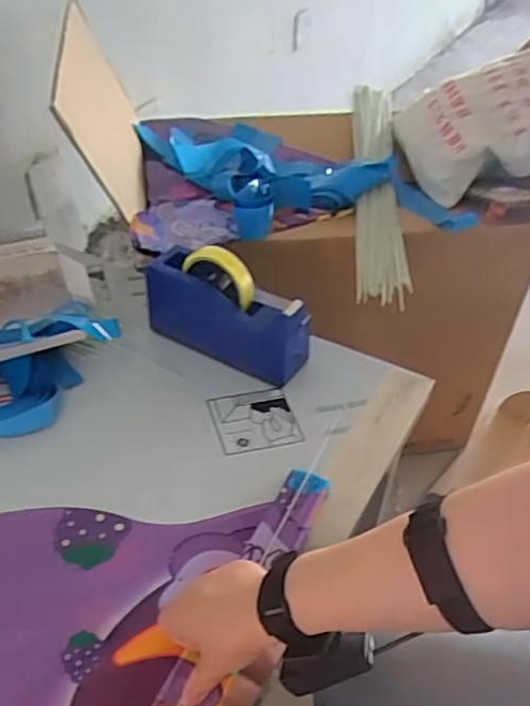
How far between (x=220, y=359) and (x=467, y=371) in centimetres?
52.8

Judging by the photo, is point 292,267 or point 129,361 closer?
point 129,361

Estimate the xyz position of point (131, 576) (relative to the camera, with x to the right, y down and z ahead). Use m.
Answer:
(-0.125, 0.209, 0.571)

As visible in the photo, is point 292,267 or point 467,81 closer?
point 292,267

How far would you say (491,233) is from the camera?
94.6 centimetres

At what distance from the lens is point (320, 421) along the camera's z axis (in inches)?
28.57

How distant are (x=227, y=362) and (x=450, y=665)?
44.1cm

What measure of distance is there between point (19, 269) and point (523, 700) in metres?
0.779

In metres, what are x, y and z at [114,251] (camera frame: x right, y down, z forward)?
(-0.312, -0.202, 1.374)

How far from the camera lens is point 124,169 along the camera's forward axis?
0.921 meters

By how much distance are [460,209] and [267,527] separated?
0.598 m

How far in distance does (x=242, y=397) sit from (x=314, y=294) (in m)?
0.263

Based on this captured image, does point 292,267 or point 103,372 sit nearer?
point 103,372

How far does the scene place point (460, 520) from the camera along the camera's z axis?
0.360 meters

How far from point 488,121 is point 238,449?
623 millimetres

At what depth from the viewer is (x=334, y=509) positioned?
691 mm

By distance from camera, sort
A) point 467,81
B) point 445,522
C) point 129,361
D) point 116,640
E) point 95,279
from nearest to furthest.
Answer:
point 445,522
point 116,640
point 129,361
point 95,279
point 467,81

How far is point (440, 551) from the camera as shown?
0.360 meters

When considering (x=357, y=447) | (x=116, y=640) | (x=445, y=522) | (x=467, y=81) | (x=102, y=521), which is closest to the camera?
(x=445, y=522)

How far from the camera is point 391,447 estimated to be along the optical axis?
2.346 feet

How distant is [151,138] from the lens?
1.092 metres

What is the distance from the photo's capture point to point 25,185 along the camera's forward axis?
3.758 feet

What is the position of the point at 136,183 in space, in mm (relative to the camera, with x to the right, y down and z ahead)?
(-182, -233, 958)
